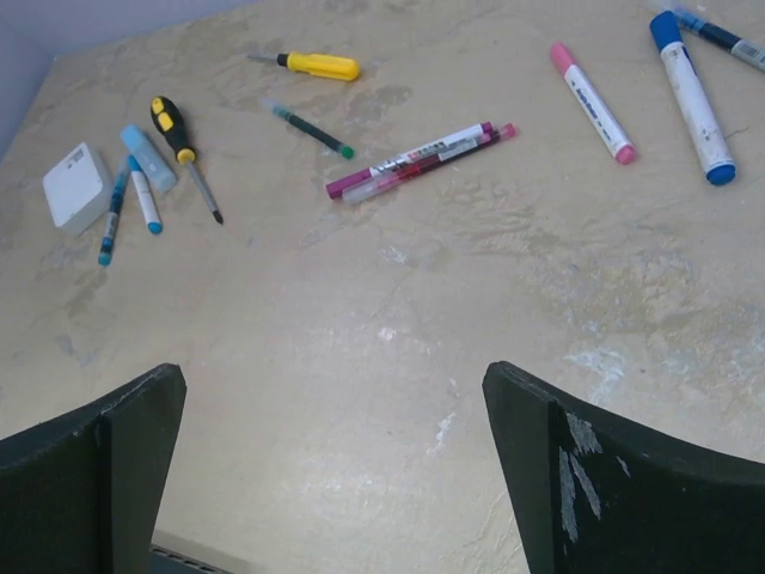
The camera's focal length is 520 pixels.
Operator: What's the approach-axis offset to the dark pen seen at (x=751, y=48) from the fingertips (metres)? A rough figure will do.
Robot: 0.26
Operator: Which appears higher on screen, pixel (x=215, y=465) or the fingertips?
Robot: the fingertips
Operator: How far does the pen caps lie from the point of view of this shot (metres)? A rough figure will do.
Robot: 0.39
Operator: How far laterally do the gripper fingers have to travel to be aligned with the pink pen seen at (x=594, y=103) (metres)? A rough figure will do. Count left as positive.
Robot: -0.18
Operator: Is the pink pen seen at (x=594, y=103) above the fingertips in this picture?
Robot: yes
